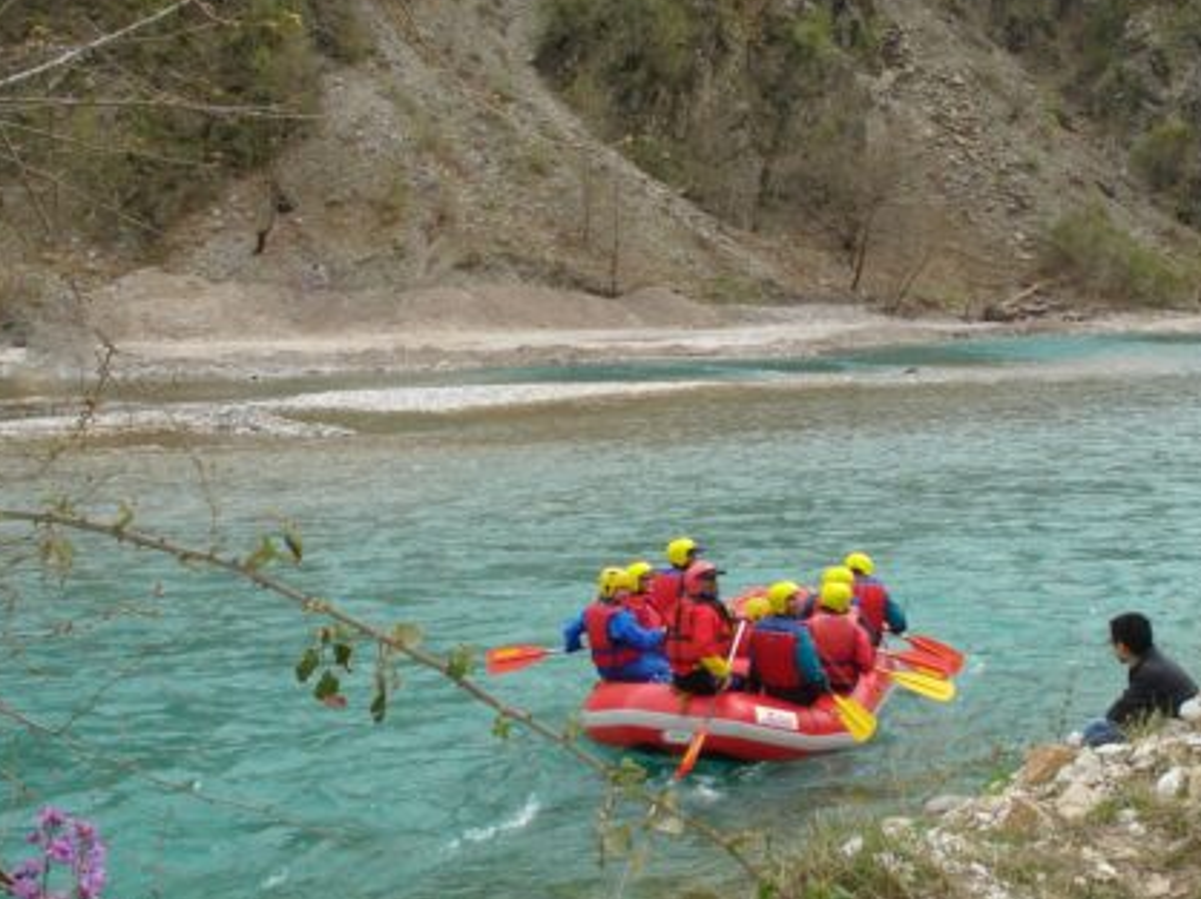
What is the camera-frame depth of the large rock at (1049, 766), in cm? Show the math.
Opposite edges: (1021, 787), (1069, 743)
Actual size parallel to the image plane ≈ 26.8 cm
Apparent size = √((1069 − 1021)² + (787 − 743)²) = 65 px
Focal length ≈ 1520 px
Distance from the camera = focal length × actual size / apparent size = 1520 × 26.8 / 65 = 626.7 cm
